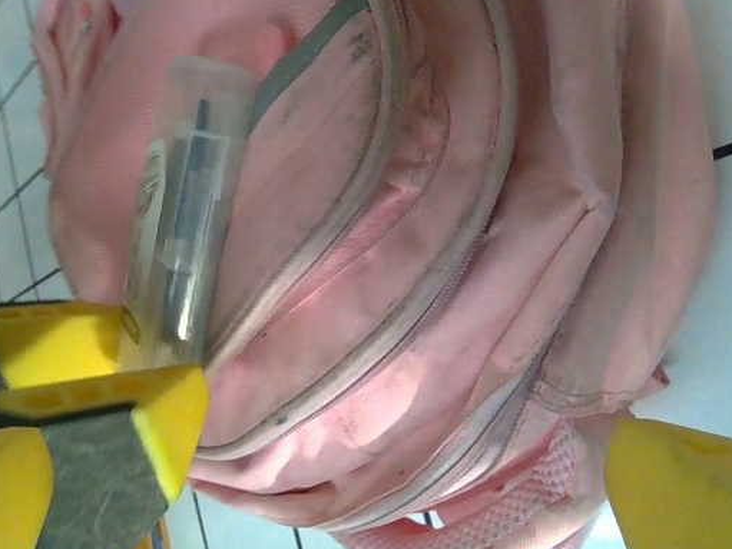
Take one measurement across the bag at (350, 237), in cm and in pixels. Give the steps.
True size: about 29.0 cm
Edge pixels: (53, 237), (709, 237)
Apparent size = 709 - 53 = 656 px
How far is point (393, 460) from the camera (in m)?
0.205
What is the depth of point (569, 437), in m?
0.171
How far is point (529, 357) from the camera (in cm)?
16.6
